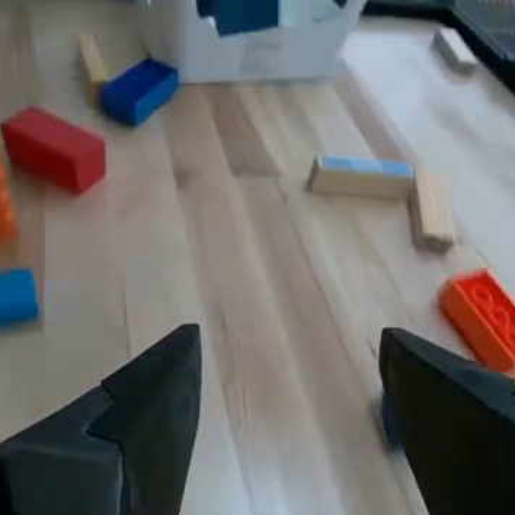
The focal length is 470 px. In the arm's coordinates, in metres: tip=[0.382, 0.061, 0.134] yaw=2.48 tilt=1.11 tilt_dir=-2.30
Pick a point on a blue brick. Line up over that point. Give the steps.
Blue brick: at (141, 89)
Going straight down, the gripper lands at: (228, 513)
Offset right in the picture ≈ -0.085 m
Offset up in the picture ≈ 0.285 m
Picture right, in the arm's axes = (cos(yaw), sin(yaw)) = (cos(2.48), sin(2.48)) = (-0.789, 0.614)
Picture up, in the arm's axes = (-sin(yaw), cos(yaw)) = (-0.614, -0.789)
Move = offset right × picture right + offset up × picture up = -0.085 × (-0.789, 0.614) + 0.285 × (-0.614, -0.789) = (-0.108, -0.277) m
Goal = tip + move = (0.382, 0.061) + (-0.108, -0.277) = (0.274, -0.216) m
Length of the move = √((-0.108)² + (-0.277)²) = 0.297 m
Lined up before the move (within 0.02 m)? 0.297 ≥ 0.02, so no
